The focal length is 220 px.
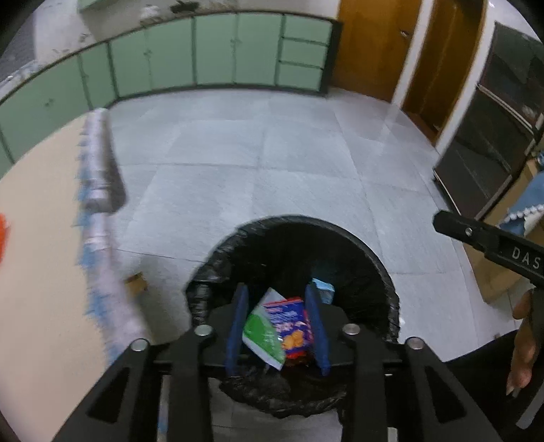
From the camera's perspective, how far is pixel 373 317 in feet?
1.106

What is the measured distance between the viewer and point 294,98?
1.584m

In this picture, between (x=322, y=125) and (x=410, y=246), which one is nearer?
(x=410, y=246)

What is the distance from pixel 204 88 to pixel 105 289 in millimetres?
2075

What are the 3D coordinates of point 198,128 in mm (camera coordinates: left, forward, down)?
(442, 1173, -562)

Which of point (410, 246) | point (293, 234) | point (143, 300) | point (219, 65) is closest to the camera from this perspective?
point (293, 234)

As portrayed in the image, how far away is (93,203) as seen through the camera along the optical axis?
12.9 cm

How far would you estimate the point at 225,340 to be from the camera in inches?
2.83

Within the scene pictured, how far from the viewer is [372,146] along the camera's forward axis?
121.8cm

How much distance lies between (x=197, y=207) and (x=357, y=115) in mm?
1456

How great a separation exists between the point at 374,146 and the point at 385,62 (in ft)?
4.894

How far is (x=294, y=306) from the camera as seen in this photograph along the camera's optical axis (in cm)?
45.3

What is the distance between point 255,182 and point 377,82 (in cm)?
214.2

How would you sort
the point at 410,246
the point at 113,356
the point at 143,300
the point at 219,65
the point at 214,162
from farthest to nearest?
the point at 219,65 → the point at 214,162 → the point at 410,246 → the point at 143,300 → the point at 113,356

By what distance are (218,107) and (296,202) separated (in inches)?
40.43

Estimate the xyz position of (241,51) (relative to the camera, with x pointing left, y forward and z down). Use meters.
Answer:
(0.260, 1.372, -1.402)

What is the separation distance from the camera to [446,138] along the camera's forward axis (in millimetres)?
1304

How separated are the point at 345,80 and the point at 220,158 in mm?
1902

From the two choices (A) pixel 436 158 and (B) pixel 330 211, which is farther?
(A) pixel 436 158

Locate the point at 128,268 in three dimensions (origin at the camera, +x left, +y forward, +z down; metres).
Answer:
(0.489, 0.611, 0.154)

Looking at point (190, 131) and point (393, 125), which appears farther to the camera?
point (393, 125)

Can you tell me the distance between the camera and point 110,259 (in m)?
0.108

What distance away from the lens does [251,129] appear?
1186mm
